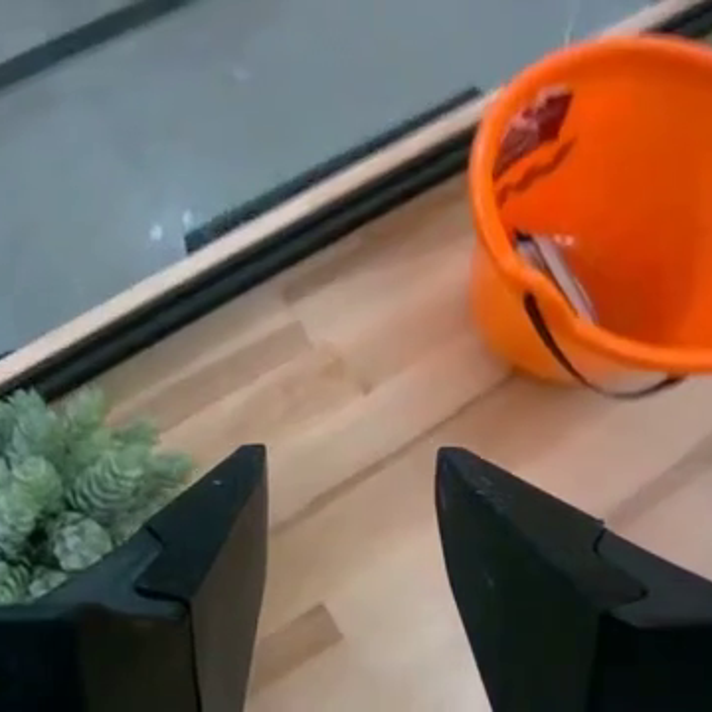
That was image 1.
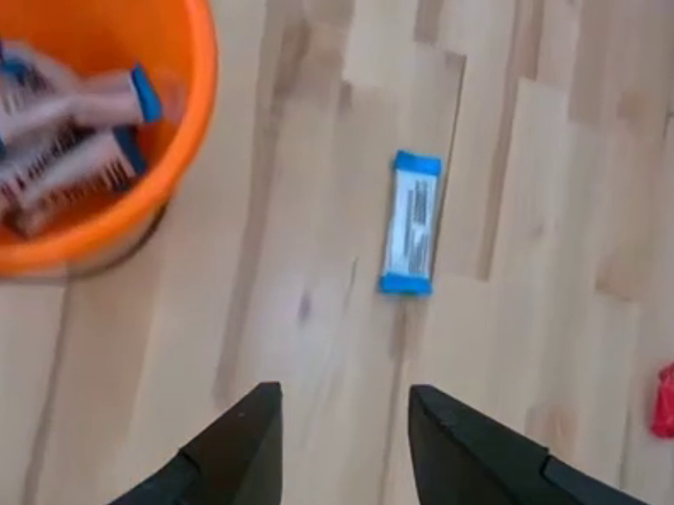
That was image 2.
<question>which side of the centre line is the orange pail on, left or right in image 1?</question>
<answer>right</answer>
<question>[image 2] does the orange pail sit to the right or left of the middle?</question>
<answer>left</answer>
